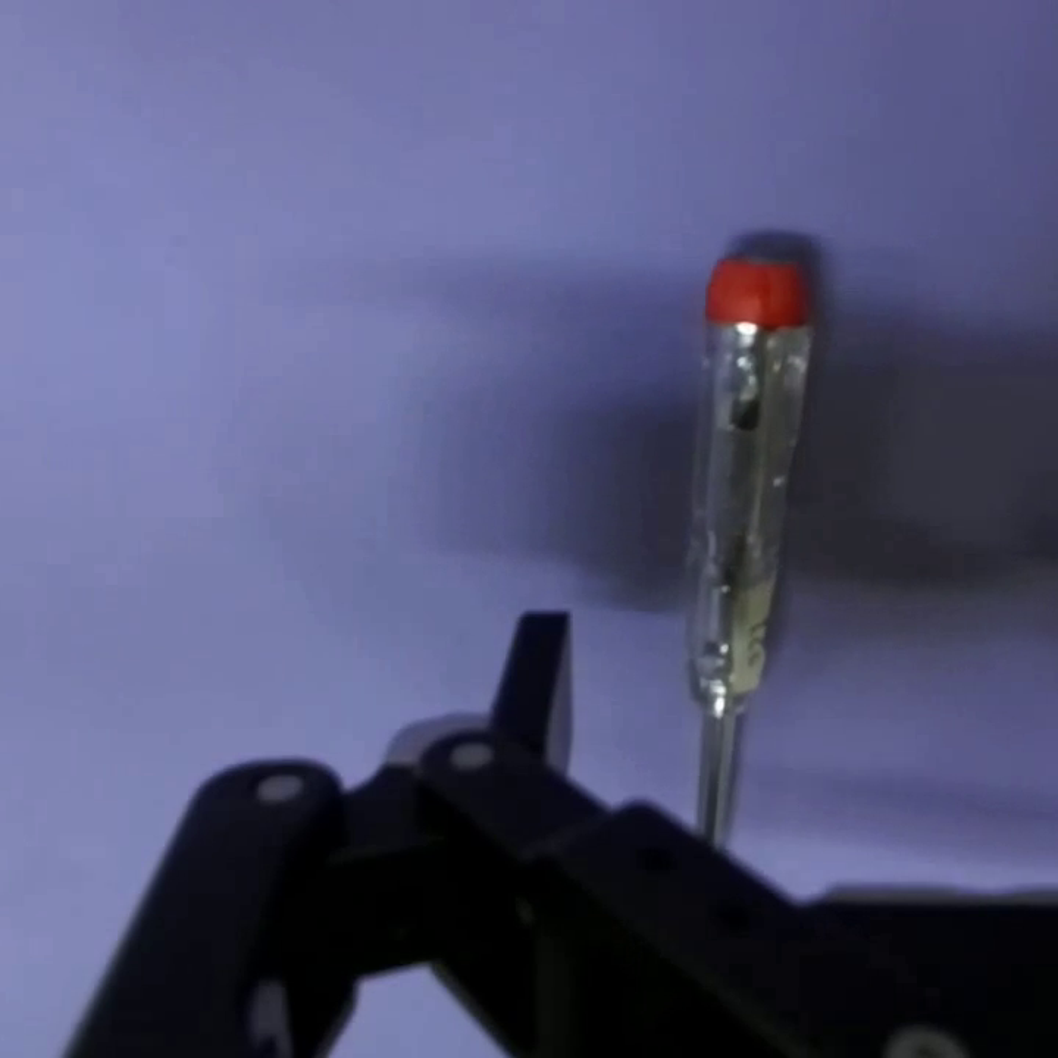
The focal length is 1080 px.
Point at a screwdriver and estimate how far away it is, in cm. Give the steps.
Pixel: (753, 484)
Endpoints: (689, 549), (780, 556)
Apparent size = sqrt((780 - 689)^2 + (556 - 549)^2) = 91 px
True size: about 1.5 cm
Distance from the camera = focal length * true size / apparent size = 1080 * 1.5 / 91 = 17.8 cm
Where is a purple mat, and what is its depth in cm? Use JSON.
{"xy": [159, 369], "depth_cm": 17.5}
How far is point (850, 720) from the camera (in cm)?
19.7
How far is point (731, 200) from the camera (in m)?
0.166
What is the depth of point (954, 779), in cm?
20.1
